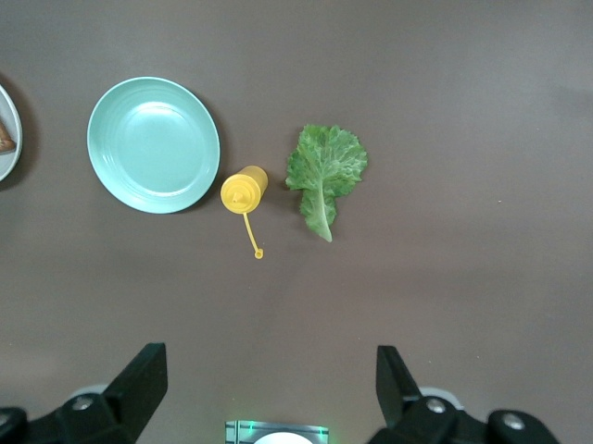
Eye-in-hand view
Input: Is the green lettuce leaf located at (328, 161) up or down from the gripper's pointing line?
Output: Up.
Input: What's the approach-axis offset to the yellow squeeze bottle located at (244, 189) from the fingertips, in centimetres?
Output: Approximately 26.2 cm.
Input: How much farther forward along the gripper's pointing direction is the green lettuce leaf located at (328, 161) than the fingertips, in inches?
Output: Approximately 15.3 in.
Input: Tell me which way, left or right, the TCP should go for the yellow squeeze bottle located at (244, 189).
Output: Left.
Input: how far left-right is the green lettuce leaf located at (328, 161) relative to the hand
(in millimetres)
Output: Right by 59 mm.
